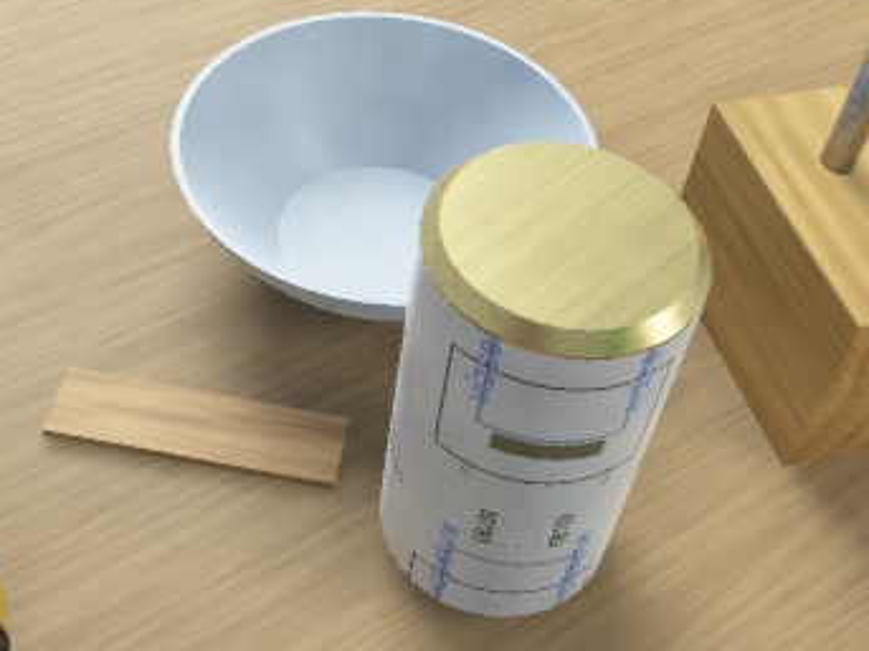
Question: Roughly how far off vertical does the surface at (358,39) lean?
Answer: 27°.

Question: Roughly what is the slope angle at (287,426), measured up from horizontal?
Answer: 0°.

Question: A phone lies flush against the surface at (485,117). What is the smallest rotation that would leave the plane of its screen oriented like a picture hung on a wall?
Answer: 38°.

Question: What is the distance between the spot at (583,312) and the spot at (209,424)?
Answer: 15.5cm.

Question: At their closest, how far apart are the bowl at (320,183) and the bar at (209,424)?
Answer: 3.1cm.

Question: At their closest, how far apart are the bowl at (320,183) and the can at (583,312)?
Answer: 1.5cm.

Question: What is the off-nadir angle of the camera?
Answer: 41°.

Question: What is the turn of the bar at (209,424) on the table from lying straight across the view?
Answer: 8°.

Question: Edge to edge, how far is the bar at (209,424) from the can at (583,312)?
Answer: 1.4cm.

